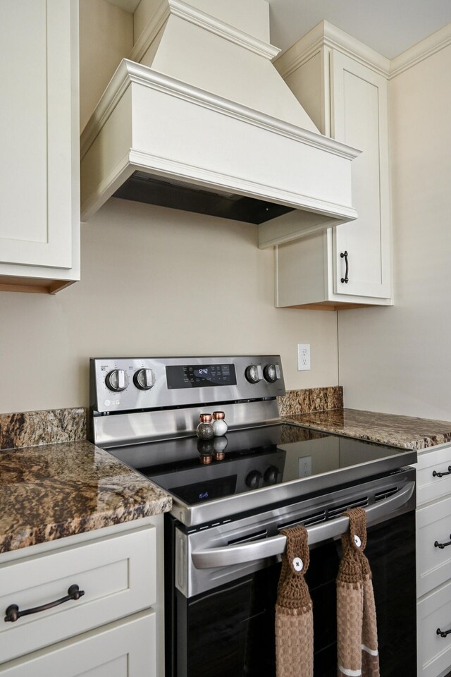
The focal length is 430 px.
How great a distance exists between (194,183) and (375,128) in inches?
42.6

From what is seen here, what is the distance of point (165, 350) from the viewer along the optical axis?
5.25 feet

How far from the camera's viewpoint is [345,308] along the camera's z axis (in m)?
2.09

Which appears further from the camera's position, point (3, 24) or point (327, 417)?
point (327, 417)

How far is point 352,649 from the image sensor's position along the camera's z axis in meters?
1.03

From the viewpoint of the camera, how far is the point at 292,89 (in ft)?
6.04

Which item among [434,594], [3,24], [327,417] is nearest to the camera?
[3,24]

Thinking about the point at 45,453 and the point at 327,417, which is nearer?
the point at 45,453

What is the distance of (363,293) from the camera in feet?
5.82

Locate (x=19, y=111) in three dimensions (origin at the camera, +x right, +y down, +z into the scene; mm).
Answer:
(-489, -538, 1018)

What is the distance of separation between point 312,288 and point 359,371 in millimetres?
545

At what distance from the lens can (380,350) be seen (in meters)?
1.96

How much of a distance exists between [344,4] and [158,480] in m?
1.73

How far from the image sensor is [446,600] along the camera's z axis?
1509 millimetres

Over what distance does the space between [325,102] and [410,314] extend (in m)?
0.92

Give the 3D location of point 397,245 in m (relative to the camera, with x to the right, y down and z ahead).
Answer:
(0.75, -0.41, 1.88)

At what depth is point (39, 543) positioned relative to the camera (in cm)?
75

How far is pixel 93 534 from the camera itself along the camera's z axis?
82cm

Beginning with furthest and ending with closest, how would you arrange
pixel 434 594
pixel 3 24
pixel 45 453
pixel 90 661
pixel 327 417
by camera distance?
pixel 327 417
pixel 434 594
pixel 45 453
pixel 3 24
pixel 90 661

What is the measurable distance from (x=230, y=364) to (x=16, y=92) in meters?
1.07

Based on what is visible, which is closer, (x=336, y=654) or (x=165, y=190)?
(x=336, y=654)

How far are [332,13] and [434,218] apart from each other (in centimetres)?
87

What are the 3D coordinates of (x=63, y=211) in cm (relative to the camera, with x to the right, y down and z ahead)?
(-40, -31, 106)
